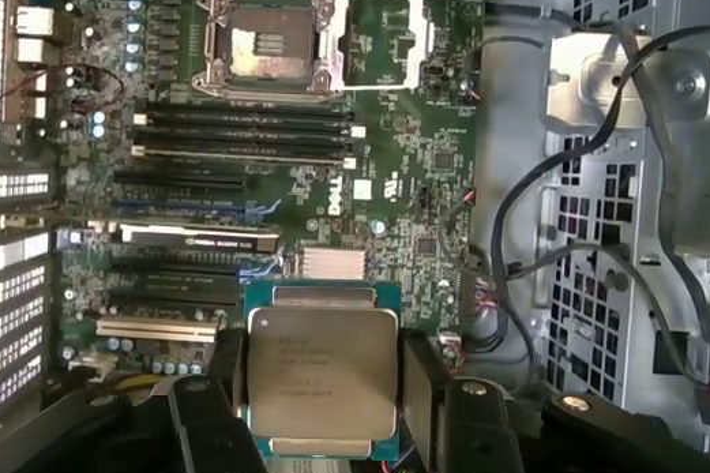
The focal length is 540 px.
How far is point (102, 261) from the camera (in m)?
0.374
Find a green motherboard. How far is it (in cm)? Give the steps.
Location: (271, 116)
Opposite edges: (57, 136), (472, 148)
Apparent span = √((472 - 57)² + (148 - 136)²) = 415 px
Actual span ≈ 28.5 cm
Depth = focal length × actual span / apparent span = 540 × 28.5 / 415 = 37.1 cm
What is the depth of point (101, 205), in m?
0.373
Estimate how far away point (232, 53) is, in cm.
36.4
